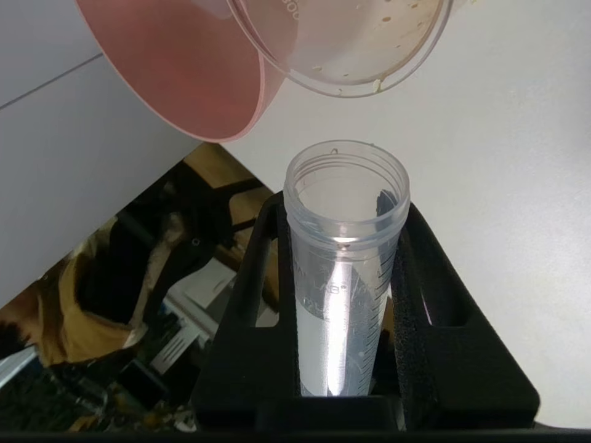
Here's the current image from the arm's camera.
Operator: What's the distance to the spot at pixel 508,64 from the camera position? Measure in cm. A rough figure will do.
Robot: 20 cm
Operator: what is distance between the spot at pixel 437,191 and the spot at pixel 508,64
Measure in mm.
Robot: 102 mm
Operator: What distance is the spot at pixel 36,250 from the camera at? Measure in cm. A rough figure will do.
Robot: 59 cm
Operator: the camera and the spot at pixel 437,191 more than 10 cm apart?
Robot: Yes
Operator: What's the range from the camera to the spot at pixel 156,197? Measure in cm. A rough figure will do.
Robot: 112 cm
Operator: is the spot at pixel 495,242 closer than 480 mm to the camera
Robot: Yes
